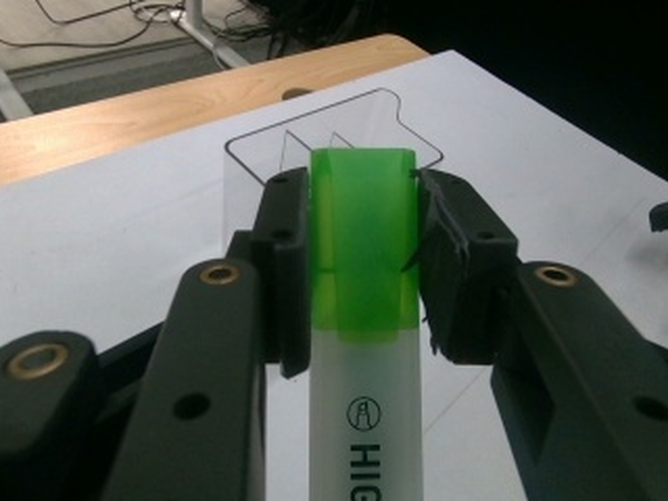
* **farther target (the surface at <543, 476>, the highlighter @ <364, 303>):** the highlighter @ <364, 303>
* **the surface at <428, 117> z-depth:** 48.5 centimetres
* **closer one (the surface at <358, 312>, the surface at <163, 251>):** the surface at <358, 312>
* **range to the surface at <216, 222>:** 32.5 centimetres
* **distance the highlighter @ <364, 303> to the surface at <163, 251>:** 22.8 centimetres
